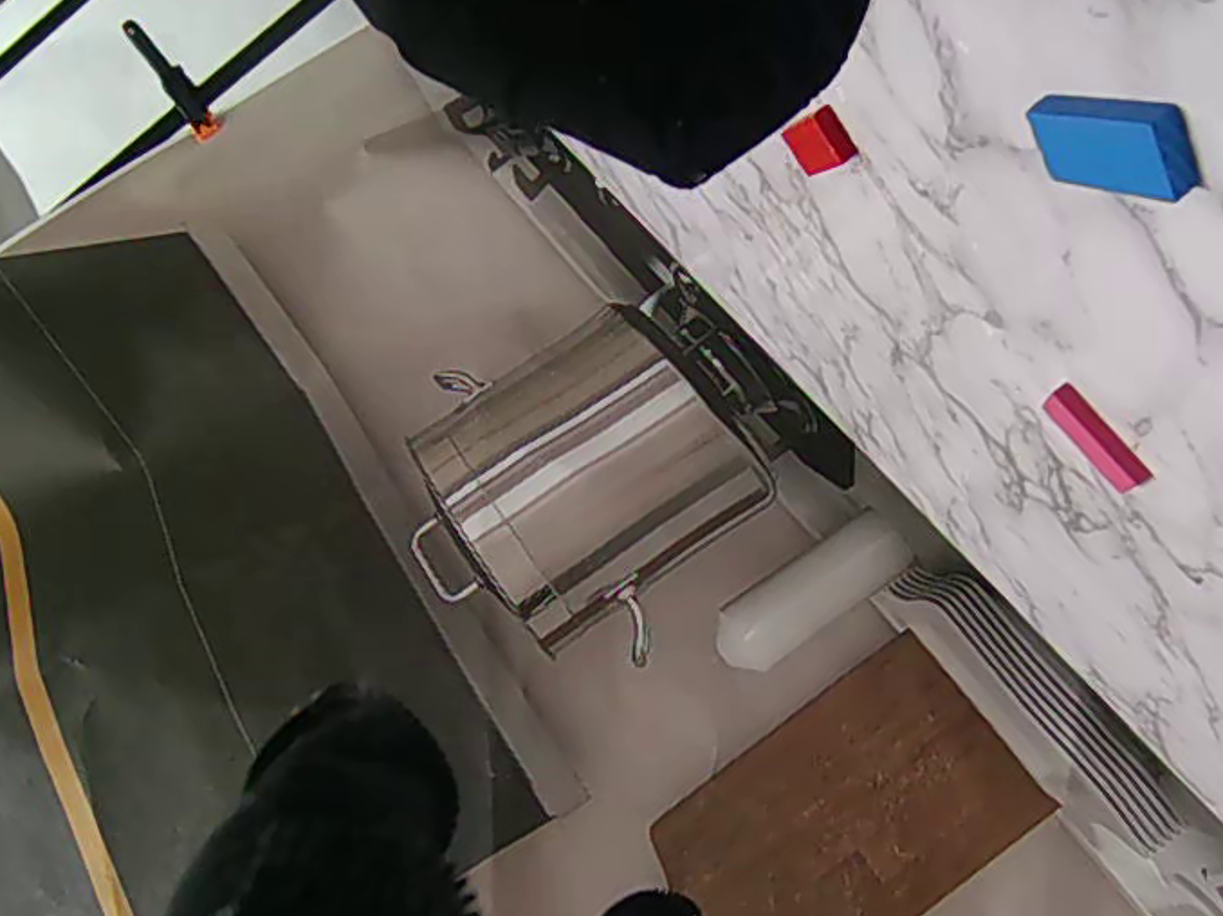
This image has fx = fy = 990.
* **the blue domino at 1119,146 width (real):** 2.0 cm.
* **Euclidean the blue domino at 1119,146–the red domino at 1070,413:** 13.6 cm.
